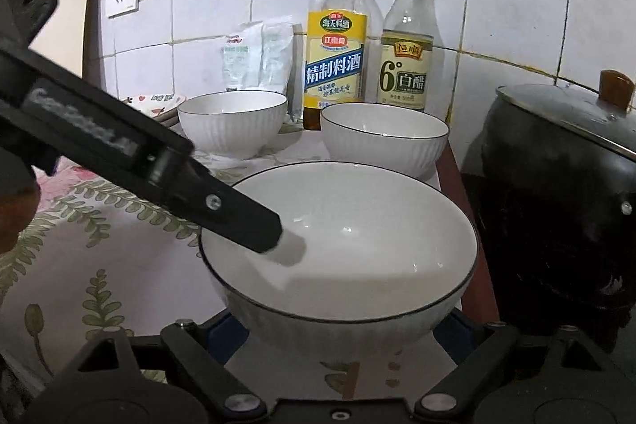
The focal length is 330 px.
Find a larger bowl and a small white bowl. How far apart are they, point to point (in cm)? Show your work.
Larger bowl: pixel (373, 259), depth ≈ 16.5 cm
Small white bowl: pixel (395, 139), depth ≈ 24.2 cm
Gap in the image plane ≈ 8.8 cm
Depth gap = 24.2 − 16.5 = 7.7 cm
Total distance = √(gap in the image plane² + depth gap²) = √(8.8² + 7.7²) = 11.7 cm
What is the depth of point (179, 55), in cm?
45.6
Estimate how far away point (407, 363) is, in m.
0.15
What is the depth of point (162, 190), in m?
0.09
